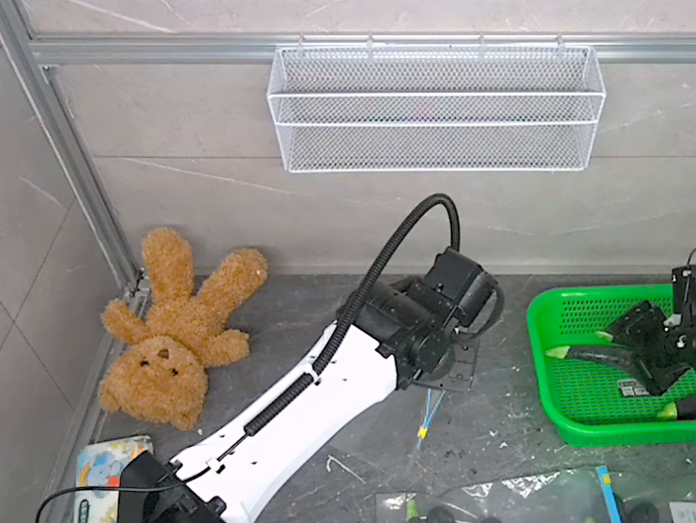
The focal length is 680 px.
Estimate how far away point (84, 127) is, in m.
1.043
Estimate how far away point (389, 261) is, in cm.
58.8
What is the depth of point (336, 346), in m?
0.546
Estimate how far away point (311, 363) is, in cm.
52.7
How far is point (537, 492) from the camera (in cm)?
94.4
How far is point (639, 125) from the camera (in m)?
1.046
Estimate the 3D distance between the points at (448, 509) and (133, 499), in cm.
52.8
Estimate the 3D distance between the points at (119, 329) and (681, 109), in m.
0.912
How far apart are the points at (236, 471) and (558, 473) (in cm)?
57.5
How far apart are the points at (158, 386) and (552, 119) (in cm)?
66.3
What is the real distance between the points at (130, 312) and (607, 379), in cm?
74.4
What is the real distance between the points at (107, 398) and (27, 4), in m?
0.541
